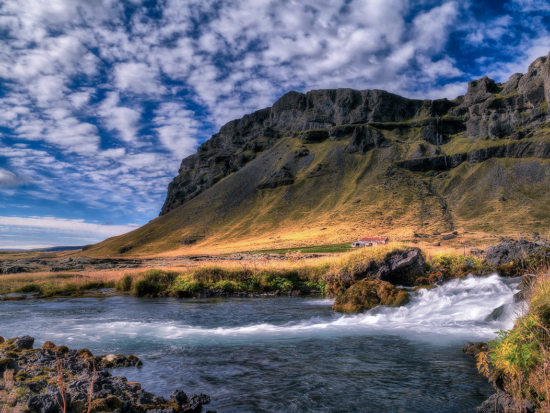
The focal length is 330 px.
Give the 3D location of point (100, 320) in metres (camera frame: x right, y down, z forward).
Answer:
(-10.74, 7.09, 20.86)

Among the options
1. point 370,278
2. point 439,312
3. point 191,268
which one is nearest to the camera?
point 439,312

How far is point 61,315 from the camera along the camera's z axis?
22765 mm

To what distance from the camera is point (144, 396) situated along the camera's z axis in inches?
320

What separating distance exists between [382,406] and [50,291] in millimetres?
36031

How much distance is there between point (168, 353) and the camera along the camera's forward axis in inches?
550

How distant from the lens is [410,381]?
10.2 metres

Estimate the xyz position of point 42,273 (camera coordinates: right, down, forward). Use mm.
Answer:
(-29736, 8674, 43559)

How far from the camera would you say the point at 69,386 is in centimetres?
793

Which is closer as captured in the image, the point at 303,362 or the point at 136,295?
the point at 303,362

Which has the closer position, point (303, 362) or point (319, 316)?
point (303, 362)

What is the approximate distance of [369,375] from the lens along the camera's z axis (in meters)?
10.8

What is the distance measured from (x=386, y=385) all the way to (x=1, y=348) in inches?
514

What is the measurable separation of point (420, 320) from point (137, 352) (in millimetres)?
15255

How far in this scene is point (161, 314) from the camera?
74.2ft

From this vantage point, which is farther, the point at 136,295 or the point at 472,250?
the point at 472,250

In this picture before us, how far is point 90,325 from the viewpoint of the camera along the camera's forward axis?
19.4 metres

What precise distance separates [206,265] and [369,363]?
26754 millimetres

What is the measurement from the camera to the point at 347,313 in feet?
70.6

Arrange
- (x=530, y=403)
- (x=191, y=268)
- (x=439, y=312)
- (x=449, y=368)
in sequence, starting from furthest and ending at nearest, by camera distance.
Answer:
(x=191, y=268) → (x=439, y=312) → (x=449, y=368) → (x=530, y=403)

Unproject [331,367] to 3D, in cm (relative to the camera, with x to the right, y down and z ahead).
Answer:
(205, 578, 1171)

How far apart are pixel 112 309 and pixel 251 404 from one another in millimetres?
20189

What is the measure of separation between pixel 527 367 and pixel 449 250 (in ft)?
127
